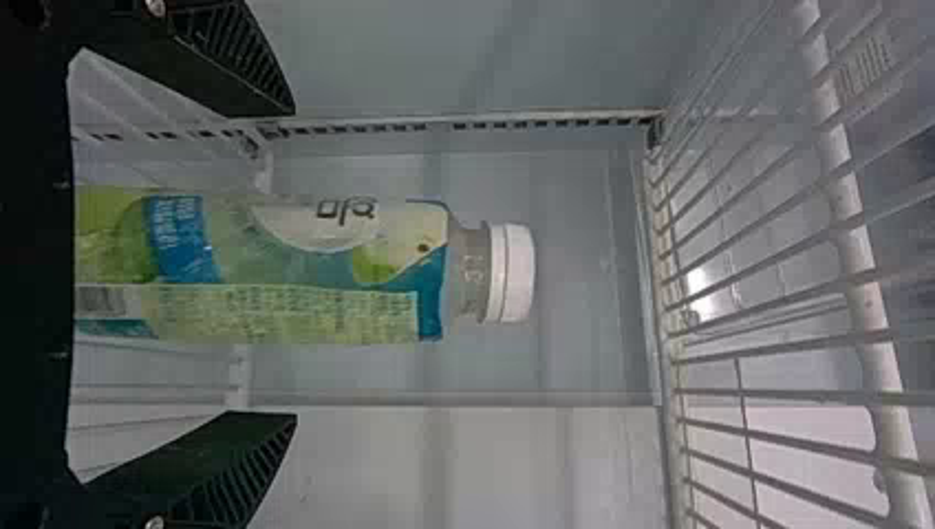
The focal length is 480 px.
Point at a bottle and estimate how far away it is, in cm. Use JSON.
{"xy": [212, 270], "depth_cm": 16.2}
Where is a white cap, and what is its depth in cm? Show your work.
Pixel: (510, 236)
Edge pixels: (508, 320), (514, 225)
Apparent size = √((514 - 508)² + (320 - 225)²) = 95 px
Real size ≈ 3.6 cm
Distance from the camera = focal length × real size / apparent size = 480 × 3.6 / 95 = 18.2 cm
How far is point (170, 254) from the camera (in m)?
0.159
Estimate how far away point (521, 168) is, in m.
0.357
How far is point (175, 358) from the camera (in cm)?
27.0
